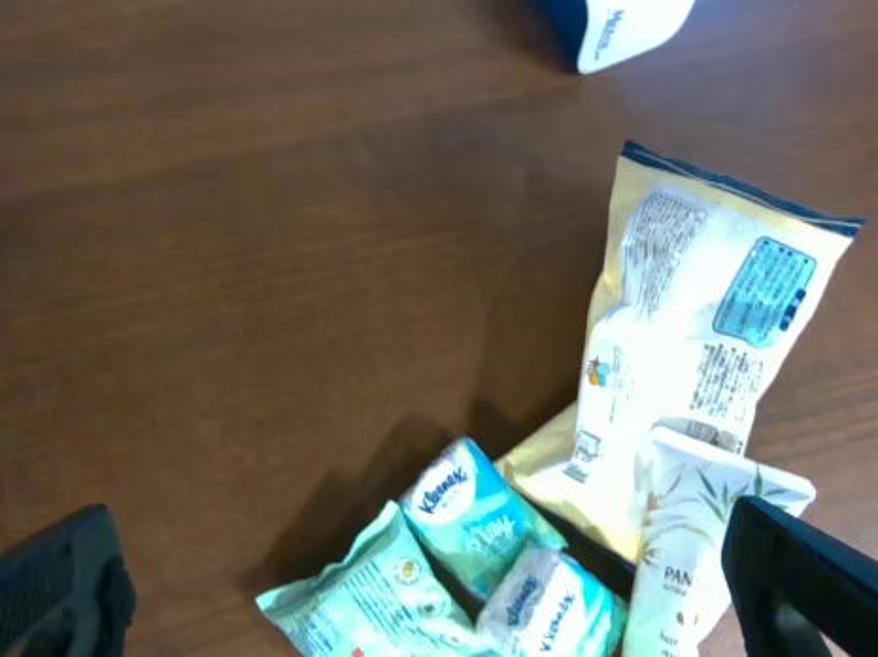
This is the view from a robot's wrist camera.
How far forward until the jaws are level with the pale green wipes pack at x=376, y=608? 0.128 meters
What's the horizontal offset of the pale green wipes pack at x=376, y=608 from the tool tip in this view? left 0.024 meters
wrist camera: gripper needs up or down to point at the pale green wipes pack at x=376, y=608? down
